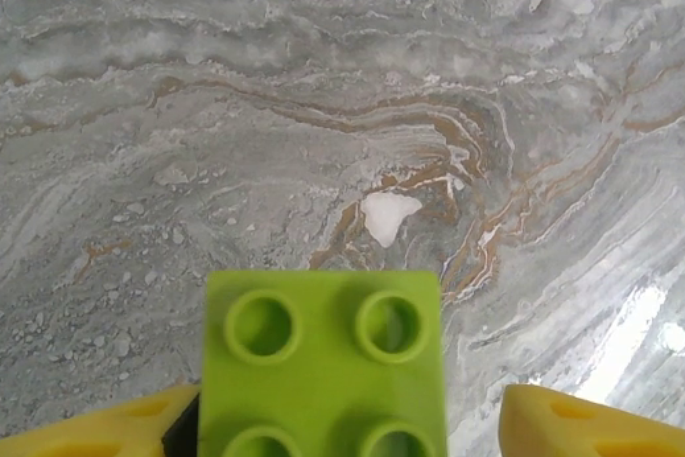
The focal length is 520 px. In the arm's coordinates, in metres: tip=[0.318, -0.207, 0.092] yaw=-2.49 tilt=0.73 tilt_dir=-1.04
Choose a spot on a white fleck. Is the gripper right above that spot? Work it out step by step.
White fleck: pixel (387, 215)
Where the gripper would land: (358, 413)
Gap right in the image ≈ 0.019 m
Gap up in the image ≈ 0.060 m
Image right, in the arm's axes = (cos(yaw), sin(yaw)) = (cos(-2.49), sin(-2.49)) = (-0.795, -0.606)
Image up, in the arm's axes = (-sin(yaw), cos(yaw)) = (0.606, -0.795)
Move = gap right · image right + gap up · image up = 0.019 · (-0.795, -0.606) + 0.060 · (0.606, -0.795) = (0.021, -0.059) m
Goal = tip + move = (0.318, -0.207) + (0.021, -0.059) = (0.339, -0.266) m
Distance to move = √(0.021² + (-0.059)²) = 0.063 m
Lined up (within 0.02 m)? 0.063 ≥ 0.02, so no
